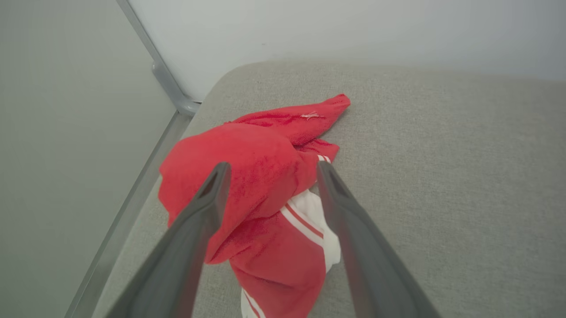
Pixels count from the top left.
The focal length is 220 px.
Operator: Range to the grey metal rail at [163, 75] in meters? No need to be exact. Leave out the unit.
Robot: 0.68
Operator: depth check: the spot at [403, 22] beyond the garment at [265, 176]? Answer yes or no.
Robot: yes
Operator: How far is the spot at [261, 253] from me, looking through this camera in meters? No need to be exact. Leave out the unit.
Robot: 0.16
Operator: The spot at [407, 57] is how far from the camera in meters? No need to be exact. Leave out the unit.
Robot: 0.46
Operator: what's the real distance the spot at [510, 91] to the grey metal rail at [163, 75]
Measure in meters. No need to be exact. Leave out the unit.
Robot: 0.81
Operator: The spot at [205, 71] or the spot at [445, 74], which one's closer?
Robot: spot at [445, 74]
